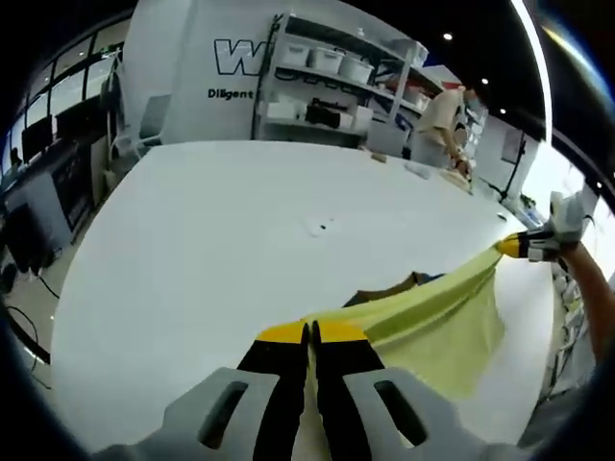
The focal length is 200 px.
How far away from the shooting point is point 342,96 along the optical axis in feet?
7.578

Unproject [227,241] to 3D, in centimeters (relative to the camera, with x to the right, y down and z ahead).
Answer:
(-12.9, 1.7, 29.3)

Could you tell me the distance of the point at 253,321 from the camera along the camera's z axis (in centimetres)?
20.3

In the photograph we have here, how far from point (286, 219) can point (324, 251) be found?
9.7 cm

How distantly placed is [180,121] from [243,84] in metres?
0.821

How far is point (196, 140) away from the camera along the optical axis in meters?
1.922

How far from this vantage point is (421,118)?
1.272m

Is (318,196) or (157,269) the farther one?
(318,196)

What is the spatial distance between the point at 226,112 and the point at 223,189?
6.846ft

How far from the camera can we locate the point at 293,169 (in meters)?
0.577

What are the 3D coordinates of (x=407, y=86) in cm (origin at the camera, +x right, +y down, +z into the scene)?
(149.9, -223.6, 233.8)

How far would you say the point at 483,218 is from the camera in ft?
2.271

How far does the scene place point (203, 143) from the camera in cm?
66.7

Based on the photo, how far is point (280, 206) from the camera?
1.312 ft

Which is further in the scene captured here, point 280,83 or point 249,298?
point 280,83

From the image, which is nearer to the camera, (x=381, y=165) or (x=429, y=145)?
(x=381, y=165)

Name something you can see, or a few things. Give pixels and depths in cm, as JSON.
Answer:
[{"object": "white worktop", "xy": [240, 221], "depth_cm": 33.8}]

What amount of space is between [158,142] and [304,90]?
5.797 ft
